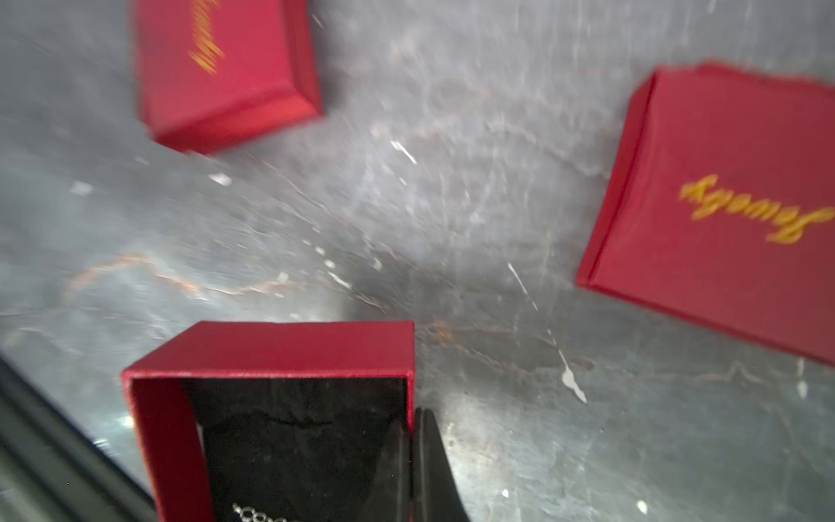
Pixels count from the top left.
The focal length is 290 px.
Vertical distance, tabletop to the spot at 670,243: 19 mm
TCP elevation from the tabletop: 56 mm
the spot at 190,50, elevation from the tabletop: 36 mm
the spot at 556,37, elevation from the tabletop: 0 mm
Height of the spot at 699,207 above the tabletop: 20 mm
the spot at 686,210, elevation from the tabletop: 20 mm
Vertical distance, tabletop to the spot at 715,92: 21 mm
